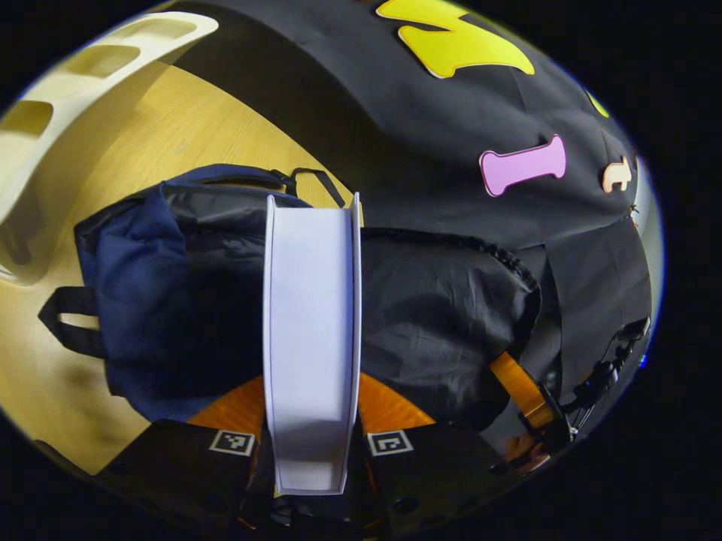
Input: i need the depth for pixel (226, 231)
Use centimeters. Roughly is fine. Answer in JSON.
Output: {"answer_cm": 20}
Input: Does pixel (287, 318) appear closer to the camera than pixel (438, 208) in this picture? Answer in JSON.
Output: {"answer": true}
Input: Could you tell me how far apart pixel (287, 318) and pixel (438, 282) really are, in centimeters? Roughly is fine. Answer in JSON.
Output: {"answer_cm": 15}
Input: Find the distance between pixel (346, 201) and the camera. Use centimeters. Roughly is fine. Answer in JSON.
Output: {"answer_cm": 58}
Input: Does pixel (426, 327) sit beyond the 9.7 cm mark from the camera? Answer in JSON.
Output: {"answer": true}
